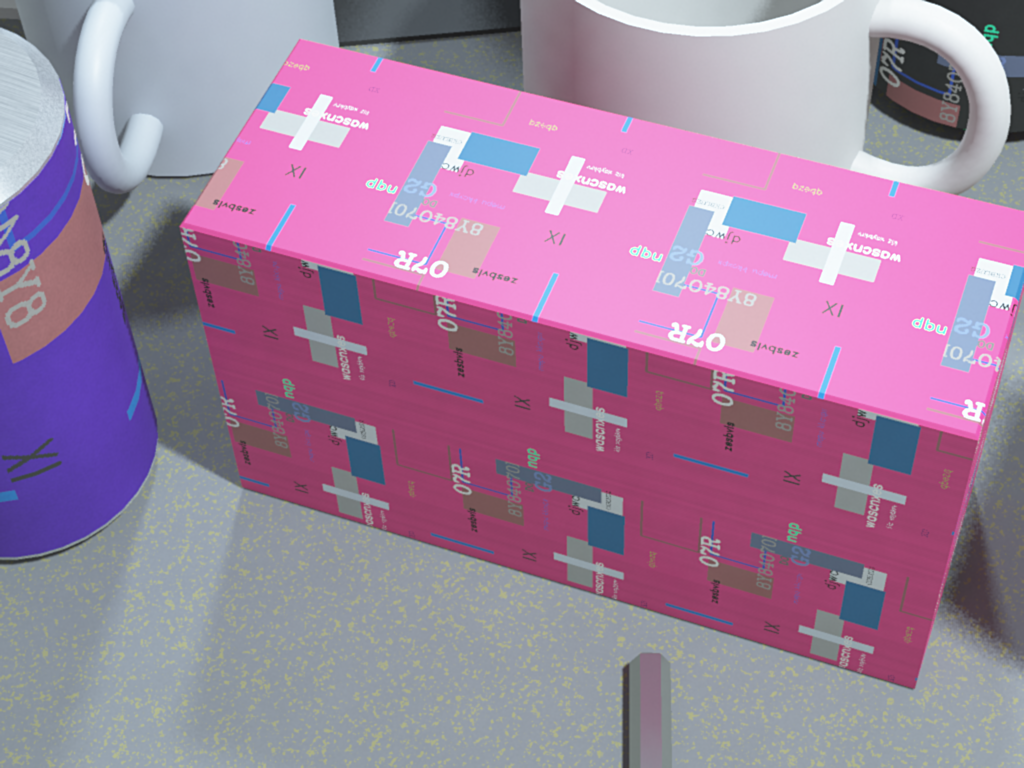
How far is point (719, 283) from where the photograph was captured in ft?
1.340

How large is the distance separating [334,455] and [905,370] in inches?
5.68

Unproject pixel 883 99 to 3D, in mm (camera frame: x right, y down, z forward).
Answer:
(107, -82, 578)

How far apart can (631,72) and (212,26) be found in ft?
0.396

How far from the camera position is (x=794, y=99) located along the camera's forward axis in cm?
48.0

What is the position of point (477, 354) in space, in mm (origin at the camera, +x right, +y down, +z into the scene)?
(-7, -6, 420)

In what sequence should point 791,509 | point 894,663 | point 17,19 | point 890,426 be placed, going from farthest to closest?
point 17,19, point 894,663, point 791,509, point 890,426

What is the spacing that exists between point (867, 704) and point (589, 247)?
12.8cm

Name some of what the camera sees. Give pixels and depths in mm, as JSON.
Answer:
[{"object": "box", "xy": [607, 350], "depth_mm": 403}]

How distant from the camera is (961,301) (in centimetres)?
40.3

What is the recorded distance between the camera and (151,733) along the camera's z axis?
1.505 feet

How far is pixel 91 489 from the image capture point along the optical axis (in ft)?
1.564

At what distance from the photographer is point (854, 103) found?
0.501 m

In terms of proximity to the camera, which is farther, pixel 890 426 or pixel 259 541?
pixel 259 541

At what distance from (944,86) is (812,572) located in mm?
174

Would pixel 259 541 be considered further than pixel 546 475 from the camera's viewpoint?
Yes

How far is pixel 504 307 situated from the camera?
1.333 feet

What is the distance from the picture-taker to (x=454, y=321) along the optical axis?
41.5 centimetres
